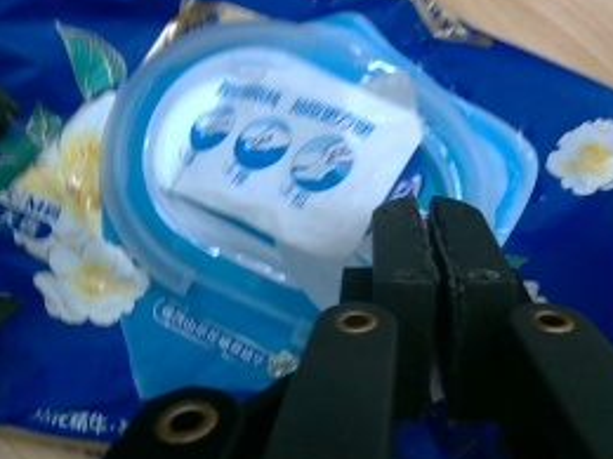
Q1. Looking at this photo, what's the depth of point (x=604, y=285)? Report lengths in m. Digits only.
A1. 0.109

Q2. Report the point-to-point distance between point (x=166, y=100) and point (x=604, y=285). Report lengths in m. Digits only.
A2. 0.116

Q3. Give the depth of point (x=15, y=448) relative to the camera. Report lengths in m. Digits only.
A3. 0.128

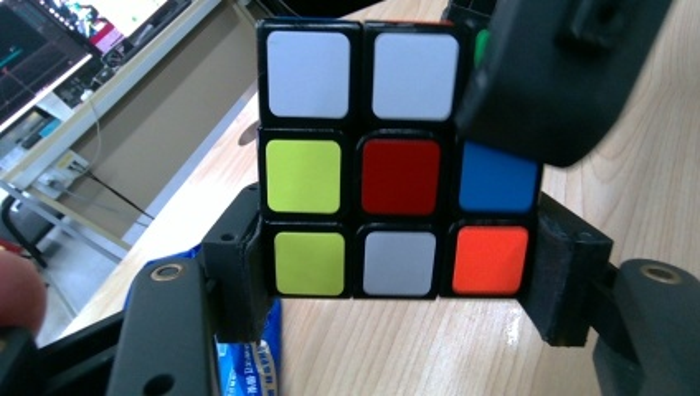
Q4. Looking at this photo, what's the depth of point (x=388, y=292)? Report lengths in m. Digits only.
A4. 0.085

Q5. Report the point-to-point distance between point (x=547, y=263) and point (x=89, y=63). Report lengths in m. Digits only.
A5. 2.021

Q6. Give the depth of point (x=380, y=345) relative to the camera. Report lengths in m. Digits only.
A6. 0.185

